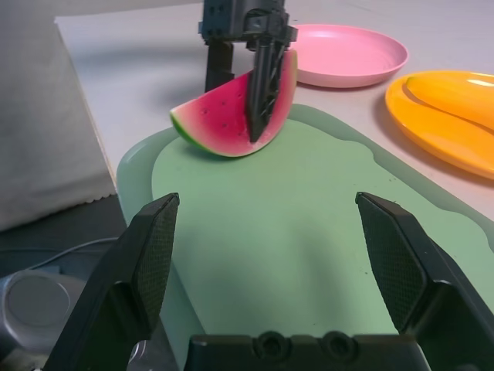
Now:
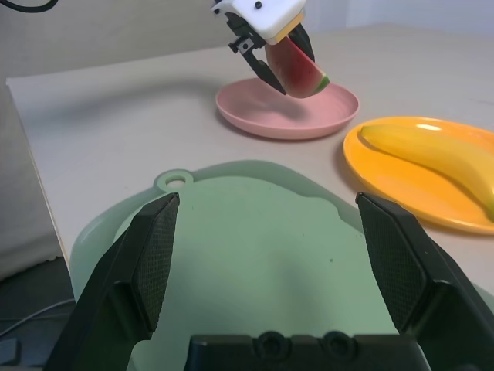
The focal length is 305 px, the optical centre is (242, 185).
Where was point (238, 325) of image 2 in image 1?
[269, 244]
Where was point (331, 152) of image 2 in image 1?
[374, 102]
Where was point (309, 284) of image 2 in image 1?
[340, 217]
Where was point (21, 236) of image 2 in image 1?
[63, 176]
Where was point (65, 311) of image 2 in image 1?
[101, 248]
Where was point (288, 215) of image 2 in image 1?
[323, 156]
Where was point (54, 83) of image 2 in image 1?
[97, 22]
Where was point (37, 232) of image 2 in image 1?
[76, 174]
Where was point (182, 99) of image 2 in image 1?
hidden
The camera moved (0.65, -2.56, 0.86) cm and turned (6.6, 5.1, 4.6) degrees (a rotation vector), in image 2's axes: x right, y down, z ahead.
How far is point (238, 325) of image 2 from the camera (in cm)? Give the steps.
Match in image 1: (269, 244)
Lens distortion: small
With the camera's turn undone = (269, 244) rotated by (-6.6, -5.1, -4.6) degrees = (248, 280)
Shift in y = 280 - 325 = -45 px
Pixels from centre = 280 - 185 = 95 px
Depth = (focal length * move down - pixels from centre * move ahead) / shift = (305 * (-2.56) - 95 * 0.86) / (-45) = (-780.8 - 81.7) / (-45) = -862.5 / (-45) = 19.2 cm
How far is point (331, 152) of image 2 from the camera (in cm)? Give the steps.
Match in image 1: (374, 102)
Lens distortion: small
With the camera's turn undone = (374, 102) rotated by (-6.6, -5.1, -4.6) degrees = (335, 132)
Shift in y = 132 - 152 = -20 px
Pixels from centre = 132 - 185 = -53 px
Depth = (focal length * move down - pixels from centre * move ahead) / shift = (305 * (-2.56) - (-53) * 0.86) / (-20) = (-780.8 - (-45.58)) / (-20) = -735.22 / (-20) = 36.8 cm
